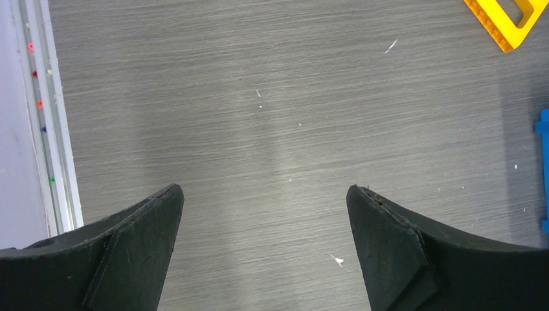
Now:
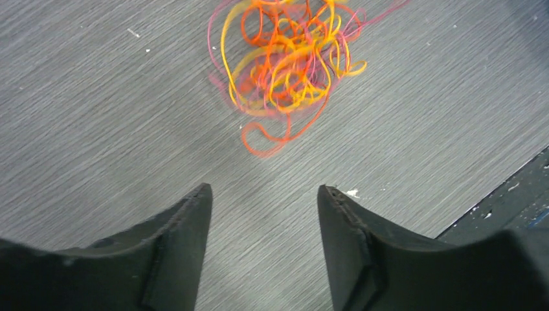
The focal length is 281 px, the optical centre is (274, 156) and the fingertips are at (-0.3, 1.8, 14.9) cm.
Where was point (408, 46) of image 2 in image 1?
[424, 184]
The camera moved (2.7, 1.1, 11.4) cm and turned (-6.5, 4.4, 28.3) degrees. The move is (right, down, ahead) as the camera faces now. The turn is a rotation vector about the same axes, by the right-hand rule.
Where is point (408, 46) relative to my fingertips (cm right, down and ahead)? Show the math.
Same point in image 1: (424, 184)
Lens distortion: small
Corrected for the turn = (424, 184) rotated by (6.5, -4.4, -28.3) degrees = (387, 86)
Shift in y = 86 - 46 = 40 px
Pixels from centre = 86 - 156 = -70 px
Depth = (focal length * move down - pixels from centre * move ahead) / shift = (281 * 1.1 - (-70) * 11.4) / 40 = (309.1 - (-798)) / 40 = 1107.1 / 40 = 27.7 cm
Right of the camera = (x - centre x) * depth / focal length = (408 - 274) * 27.7 / 281 = 13.2 cm
Down from the camera = (y - centre y) * depth / focal length = (46 - 156) * 27.7 / 281 = -10.8 cm
Offset = (right, down, depth) - fingertips = (13.2, -10.8, 27.7) - (-0.3, 1.8, 14.9) = (13.5, -12.6, 12.8) cm
Between the fingers? no
